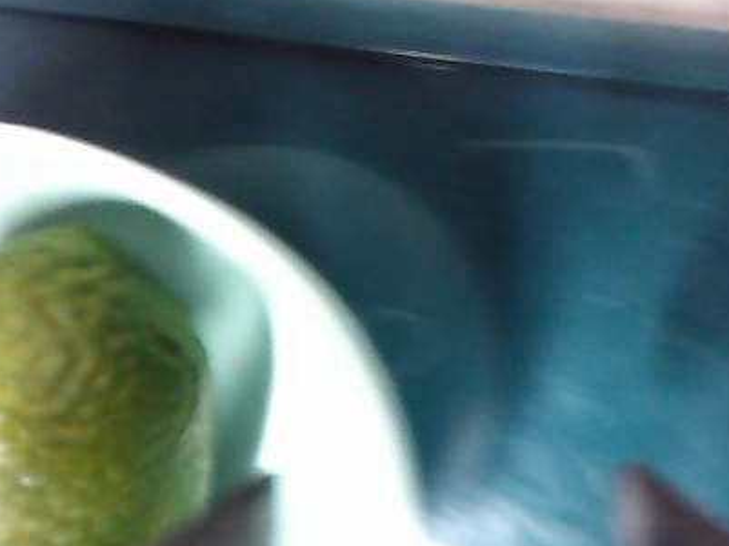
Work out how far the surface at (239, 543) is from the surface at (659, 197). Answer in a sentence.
distance from the surface at (239, 543) to the surface at (659, 197) is roughly 0.090 m
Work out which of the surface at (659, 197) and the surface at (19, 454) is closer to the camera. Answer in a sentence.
From the camera's viewpoint, the closer of the surface at (659, 197) and the surface at (19, 454) is the surface at (19, 454).
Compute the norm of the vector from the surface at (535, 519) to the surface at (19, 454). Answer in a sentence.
The surface at (535, 519) and the surface at (19, 454) are 0.090 m apart.
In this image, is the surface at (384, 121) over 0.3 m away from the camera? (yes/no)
No.
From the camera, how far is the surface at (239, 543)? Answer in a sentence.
In this image, the depth of the surface at (239, 543) is roughly 0.101 m.
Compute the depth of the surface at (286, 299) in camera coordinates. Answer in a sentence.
Along the camera's viewing axis, the surface at (286, 299) is 0.149 m out.
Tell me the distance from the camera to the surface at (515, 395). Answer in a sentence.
The distance between the lens and the surface at (515, 395) is 0.150 m.
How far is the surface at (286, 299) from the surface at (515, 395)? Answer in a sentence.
The surface at (286, 299) and the surface at (515, 395) sit about 0.046 m from each other.
